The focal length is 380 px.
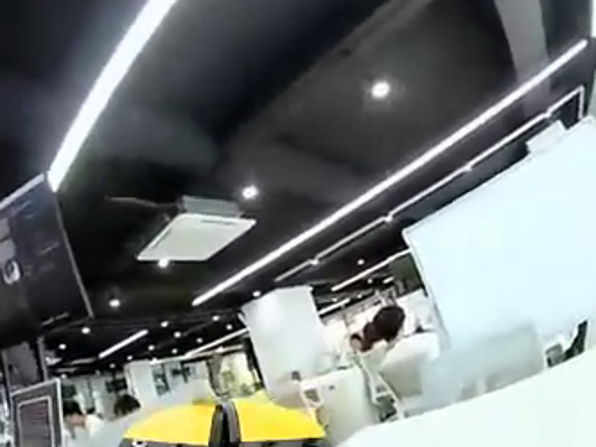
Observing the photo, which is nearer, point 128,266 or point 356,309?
point 128,266

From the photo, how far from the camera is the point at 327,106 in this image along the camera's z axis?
3141 mm

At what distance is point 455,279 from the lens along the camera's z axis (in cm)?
125.1

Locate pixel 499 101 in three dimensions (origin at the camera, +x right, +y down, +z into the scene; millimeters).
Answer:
(2305, -1328, 3633)

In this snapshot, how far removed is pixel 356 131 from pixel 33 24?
2909 mm

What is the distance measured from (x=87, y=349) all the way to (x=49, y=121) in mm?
4066

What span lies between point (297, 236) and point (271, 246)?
40.9 cm

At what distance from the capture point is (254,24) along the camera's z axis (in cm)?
218.3

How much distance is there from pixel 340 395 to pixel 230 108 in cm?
281.1

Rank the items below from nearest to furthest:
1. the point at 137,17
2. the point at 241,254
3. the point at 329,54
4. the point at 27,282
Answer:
the point at 27,282
the point at 137,17
the point at 329,54
the point at 241,254

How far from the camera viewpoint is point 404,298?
3.159 meters

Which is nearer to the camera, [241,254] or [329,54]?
[329,54]

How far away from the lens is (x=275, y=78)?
266.7cm

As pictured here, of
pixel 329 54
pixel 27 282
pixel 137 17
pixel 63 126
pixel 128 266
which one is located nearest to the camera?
pixel 27 282

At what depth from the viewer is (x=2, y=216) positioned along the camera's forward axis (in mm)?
713

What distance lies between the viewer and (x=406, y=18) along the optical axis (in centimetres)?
251.5

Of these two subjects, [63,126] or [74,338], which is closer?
[63,126]

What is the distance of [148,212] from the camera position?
3.538 meters

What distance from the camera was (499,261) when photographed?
1.180 m

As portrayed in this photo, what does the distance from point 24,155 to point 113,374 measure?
4.111 metres

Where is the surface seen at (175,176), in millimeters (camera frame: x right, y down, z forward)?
(-1088, -424, 3233)

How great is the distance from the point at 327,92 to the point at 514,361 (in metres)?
2.556

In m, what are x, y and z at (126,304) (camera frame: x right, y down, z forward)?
(-2.350, 1.135, 4.774)
